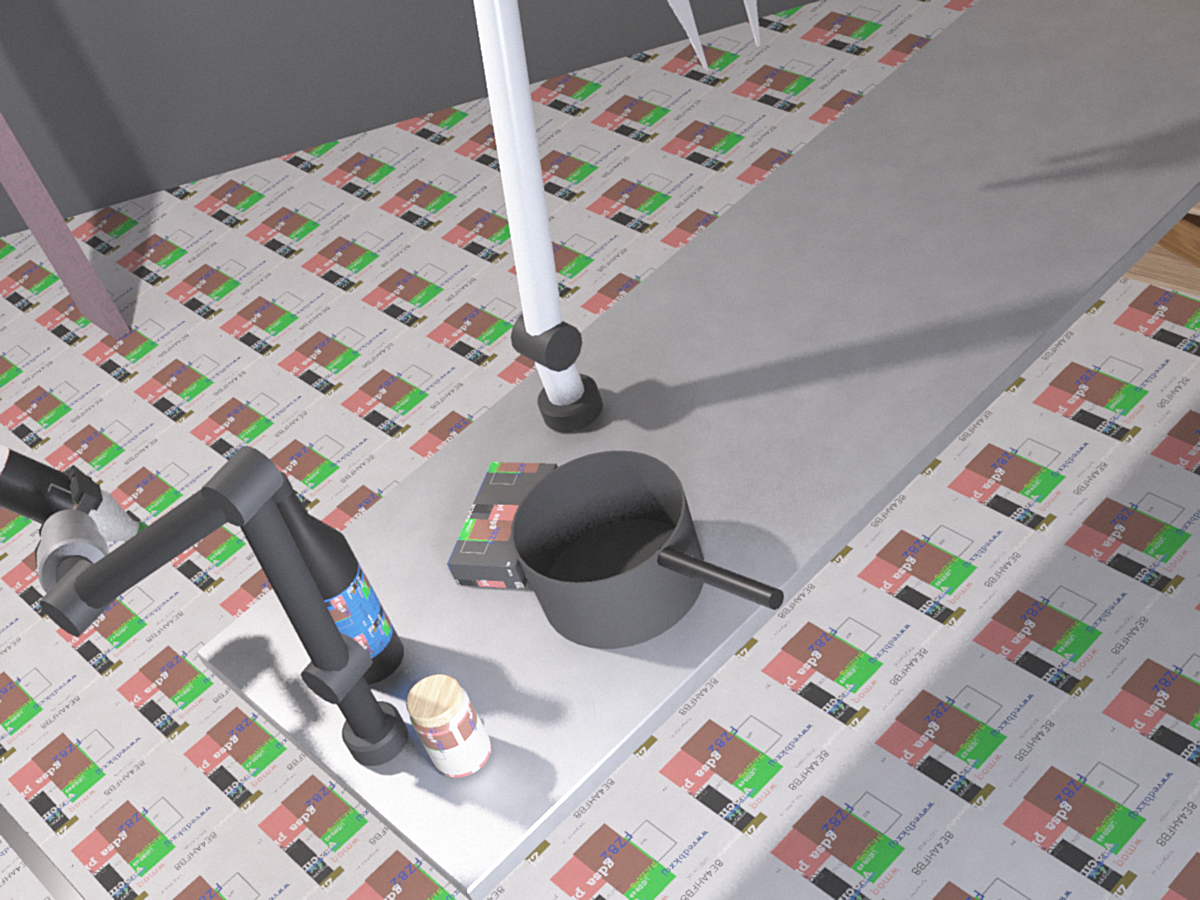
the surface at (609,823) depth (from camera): 8.6 feet.
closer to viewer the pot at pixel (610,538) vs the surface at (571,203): The pot at pixel (610,538).
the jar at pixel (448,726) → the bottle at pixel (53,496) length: 1.7 feet.
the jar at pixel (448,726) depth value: 5.9 feet.
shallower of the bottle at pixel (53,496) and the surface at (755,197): The bottle at pixel (53,496).
